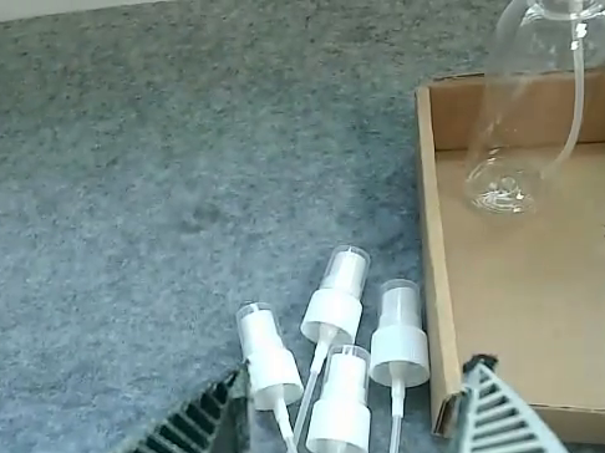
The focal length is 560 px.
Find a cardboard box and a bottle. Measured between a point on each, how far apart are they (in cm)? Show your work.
Cardboard box: at (534, 291), depth: about 23.7 cm
Bottle: at (520, 142), depth: about 24.1 cm
Difference across the image: about 6.4 cm
Depth difference = 24.1 - 23.7 = 0.4 cm
Distance = sqrt(difference across the image^2 + depth difference^2) = sqrt(6.4^2 + 0.4^2) = 6.4 cm
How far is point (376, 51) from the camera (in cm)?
33.6
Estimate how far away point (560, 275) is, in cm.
23.9
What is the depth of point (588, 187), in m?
0.26
